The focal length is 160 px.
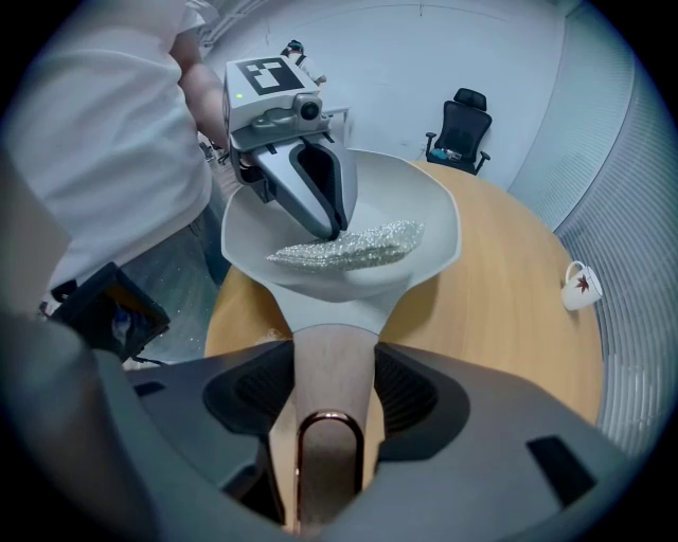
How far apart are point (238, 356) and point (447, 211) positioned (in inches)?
10.70

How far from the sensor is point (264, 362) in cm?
6.3

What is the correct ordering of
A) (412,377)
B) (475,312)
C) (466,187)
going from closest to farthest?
(412,377)
(475,312)
(466,187)

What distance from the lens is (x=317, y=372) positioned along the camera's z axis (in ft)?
0.245

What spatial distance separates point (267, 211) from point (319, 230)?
6.56 inches

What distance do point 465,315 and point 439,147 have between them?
2.196 metres

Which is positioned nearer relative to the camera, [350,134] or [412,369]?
[412,369]

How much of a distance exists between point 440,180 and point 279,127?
47.8 centimetres

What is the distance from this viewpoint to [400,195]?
27.6 cm

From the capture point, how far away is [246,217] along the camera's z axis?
0.212 m

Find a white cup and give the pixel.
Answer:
[581,284]

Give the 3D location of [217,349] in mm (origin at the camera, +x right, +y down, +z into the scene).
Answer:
(-167, 118, 175)

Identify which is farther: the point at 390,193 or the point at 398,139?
the point at 398,139

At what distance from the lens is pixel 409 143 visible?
1.759 metres

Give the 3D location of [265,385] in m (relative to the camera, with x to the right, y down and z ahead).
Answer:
(-0.035, 0.058, 0.062)

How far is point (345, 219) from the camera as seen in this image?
5.06 inches

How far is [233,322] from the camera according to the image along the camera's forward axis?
19.8 cm

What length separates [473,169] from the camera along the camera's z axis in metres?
1.259
